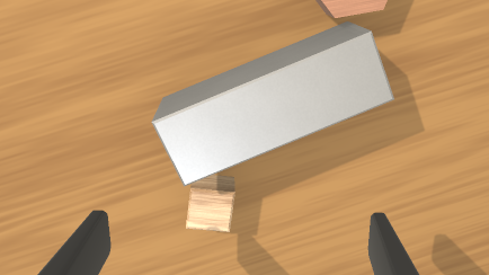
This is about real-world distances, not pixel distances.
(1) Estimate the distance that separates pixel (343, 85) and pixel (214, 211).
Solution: Roughly 7.4 cm
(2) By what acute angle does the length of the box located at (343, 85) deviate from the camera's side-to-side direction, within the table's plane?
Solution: Roughly 23 deg
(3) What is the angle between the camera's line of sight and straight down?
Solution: Roughly 18 deg
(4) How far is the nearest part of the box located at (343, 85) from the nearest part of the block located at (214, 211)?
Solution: Roughly 0.9 cm
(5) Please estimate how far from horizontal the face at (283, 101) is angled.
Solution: Roughly 0 deg
